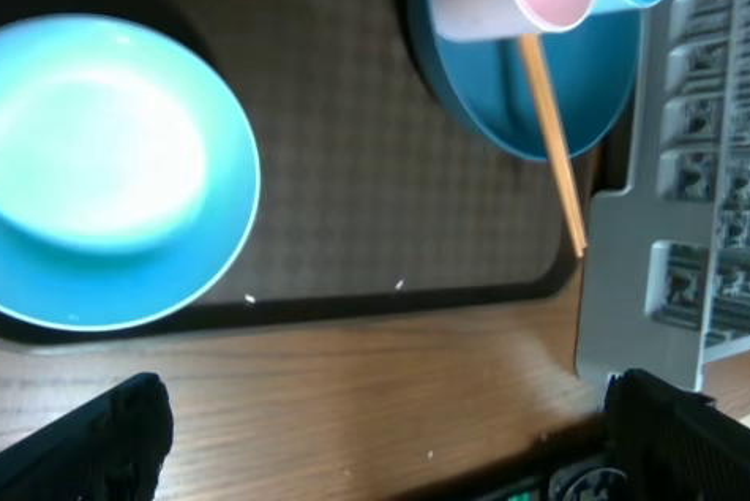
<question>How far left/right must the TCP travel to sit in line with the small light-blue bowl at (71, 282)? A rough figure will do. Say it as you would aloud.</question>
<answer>Left: five inches.</answer>
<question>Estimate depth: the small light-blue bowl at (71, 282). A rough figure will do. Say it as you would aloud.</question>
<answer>Eight inches.</answer>
